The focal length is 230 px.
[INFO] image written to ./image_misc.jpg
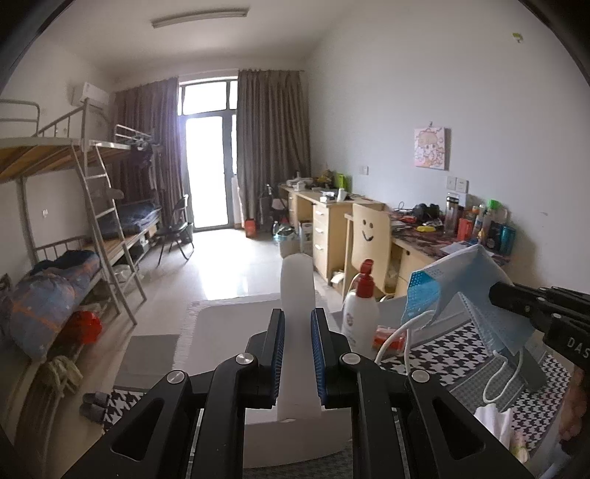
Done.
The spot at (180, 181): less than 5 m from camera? yes
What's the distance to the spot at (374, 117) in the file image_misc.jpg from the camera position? 1.77 m
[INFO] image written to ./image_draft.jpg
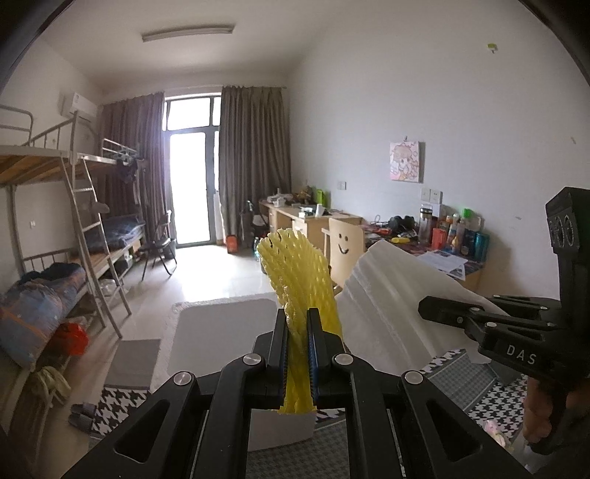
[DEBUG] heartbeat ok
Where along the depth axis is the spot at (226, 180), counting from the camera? 3.40 m
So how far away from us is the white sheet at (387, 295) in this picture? 0.18 m
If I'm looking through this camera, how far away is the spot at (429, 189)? 1.29 m
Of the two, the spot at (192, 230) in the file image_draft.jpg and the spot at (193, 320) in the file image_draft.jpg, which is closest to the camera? the spot at (193, 320) in the file image_draft.jpg
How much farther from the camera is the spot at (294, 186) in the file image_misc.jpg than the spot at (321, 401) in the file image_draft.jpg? 2.77 m
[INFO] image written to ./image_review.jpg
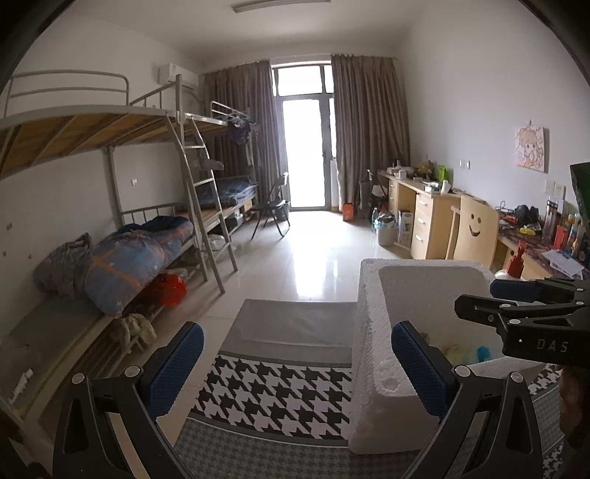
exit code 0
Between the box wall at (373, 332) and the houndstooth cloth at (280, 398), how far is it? 0.19 m
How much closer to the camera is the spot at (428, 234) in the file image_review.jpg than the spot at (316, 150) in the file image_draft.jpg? 1.08 m
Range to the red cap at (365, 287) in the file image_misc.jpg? 0.31 m
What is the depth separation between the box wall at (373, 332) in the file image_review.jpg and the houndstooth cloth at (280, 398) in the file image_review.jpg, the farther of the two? 0.11 m
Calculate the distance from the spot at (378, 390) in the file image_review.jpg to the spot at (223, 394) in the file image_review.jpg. 0.24 m
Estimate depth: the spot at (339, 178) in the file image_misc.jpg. 2.57 m
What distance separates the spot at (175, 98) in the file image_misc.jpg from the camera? 2.55 m
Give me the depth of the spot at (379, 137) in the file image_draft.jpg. 1.64 m
